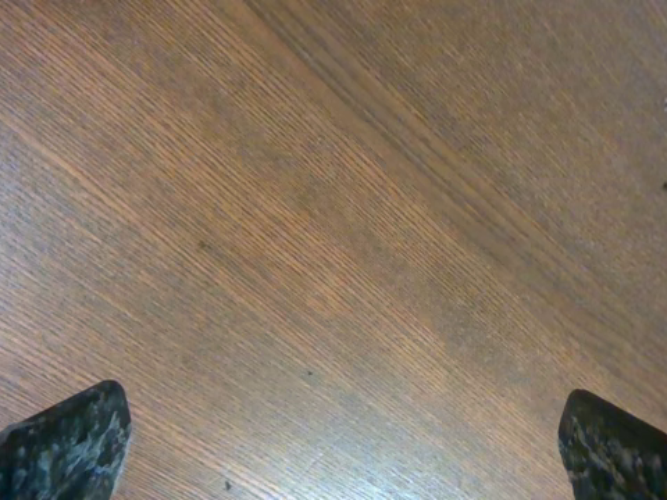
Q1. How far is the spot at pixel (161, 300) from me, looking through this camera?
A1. The spot at pixel (161, 300) lies at roughly 0.213 m from the camera.

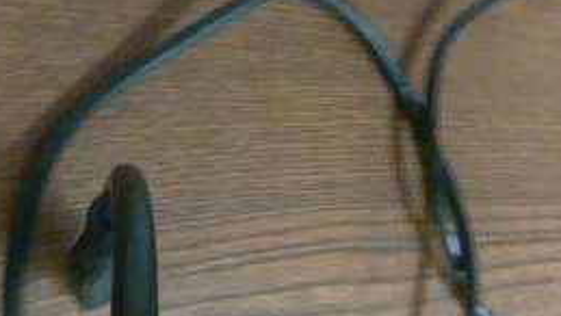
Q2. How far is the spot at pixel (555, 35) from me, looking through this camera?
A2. The spot at pixel (555, 35) lies at roughly 0.385 m from the camera.

